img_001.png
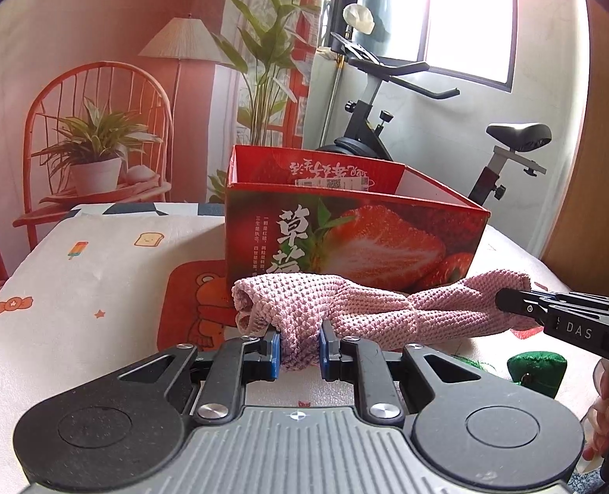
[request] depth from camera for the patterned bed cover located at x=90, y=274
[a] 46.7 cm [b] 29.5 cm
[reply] b
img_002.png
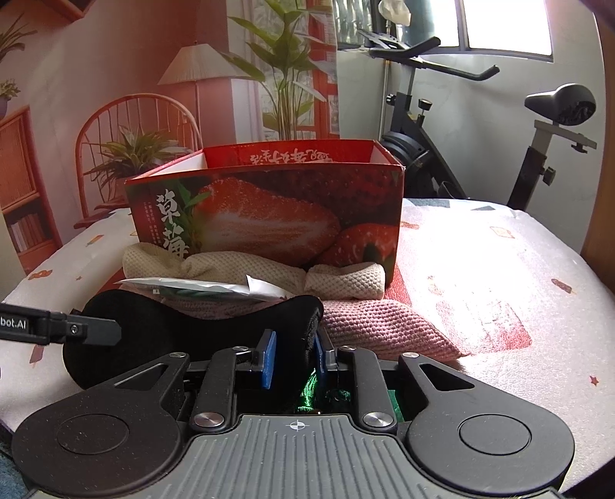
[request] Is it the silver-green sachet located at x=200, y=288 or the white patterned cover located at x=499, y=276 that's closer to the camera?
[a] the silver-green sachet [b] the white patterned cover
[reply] a
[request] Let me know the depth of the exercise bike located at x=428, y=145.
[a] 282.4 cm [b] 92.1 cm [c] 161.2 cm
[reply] b
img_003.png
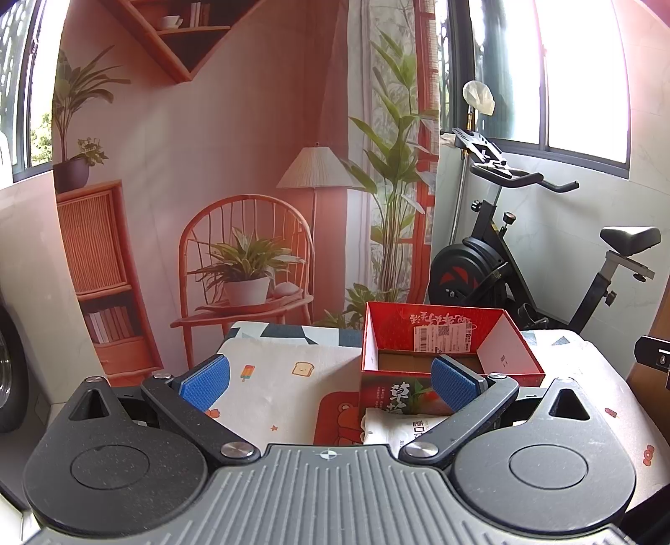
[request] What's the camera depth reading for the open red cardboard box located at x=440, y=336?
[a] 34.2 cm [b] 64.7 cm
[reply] b
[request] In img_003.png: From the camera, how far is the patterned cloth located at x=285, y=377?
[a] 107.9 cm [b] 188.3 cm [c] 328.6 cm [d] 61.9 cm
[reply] d
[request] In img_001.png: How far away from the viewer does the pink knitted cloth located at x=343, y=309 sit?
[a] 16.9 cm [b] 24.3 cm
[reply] a
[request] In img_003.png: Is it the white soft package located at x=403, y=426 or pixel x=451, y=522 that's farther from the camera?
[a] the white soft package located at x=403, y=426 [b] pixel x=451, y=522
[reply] a
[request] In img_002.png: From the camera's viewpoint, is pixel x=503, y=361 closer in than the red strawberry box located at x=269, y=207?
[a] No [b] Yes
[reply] b
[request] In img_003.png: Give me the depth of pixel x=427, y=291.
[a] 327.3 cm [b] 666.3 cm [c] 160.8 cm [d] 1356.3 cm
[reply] c
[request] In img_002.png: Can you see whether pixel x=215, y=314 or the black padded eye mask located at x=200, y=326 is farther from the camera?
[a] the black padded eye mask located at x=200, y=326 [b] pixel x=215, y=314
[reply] b
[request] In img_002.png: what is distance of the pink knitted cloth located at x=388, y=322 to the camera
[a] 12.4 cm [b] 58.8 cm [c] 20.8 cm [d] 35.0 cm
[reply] c
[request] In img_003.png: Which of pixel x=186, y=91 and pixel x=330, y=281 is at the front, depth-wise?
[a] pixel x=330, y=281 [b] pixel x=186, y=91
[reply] b
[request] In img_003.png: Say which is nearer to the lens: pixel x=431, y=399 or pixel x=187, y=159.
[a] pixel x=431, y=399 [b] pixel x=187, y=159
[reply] a
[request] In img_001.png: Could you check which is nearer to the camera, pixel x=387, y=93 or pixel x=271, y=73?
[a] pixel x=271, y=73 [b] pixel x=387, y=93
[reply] a
